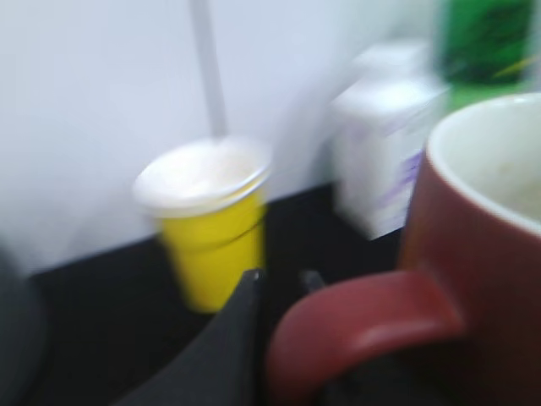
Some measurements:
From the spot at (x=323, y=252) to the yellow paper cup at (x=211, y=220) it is 105 mm.
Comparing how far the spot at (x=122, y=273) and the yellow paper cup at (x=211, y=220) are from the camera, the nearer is the yellow paper cup at (x=211, y=220).
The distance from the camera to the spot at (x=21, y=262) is 306 mm.
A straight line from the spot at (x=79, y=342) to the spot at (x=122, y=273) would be 59 mm long.
